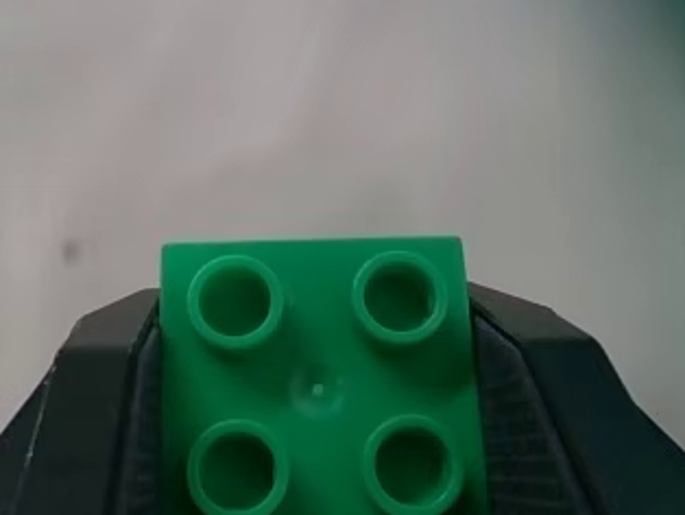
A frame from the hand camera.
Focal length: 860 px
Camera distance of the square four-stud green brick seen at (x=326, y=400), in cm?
Somewhere near 8.5 centimetres.
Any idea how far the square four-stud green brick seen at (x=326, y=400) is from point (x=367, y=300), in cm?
Looks like 1.1 centimetres.
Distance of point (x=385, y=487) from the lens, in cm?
Estimated at 8.3 centimetres.
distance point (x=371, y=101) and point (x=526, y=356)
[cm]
The distance is about 6.7 centimetres.
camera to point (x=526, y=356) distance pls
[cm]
It's about 7.6 centimetres away.
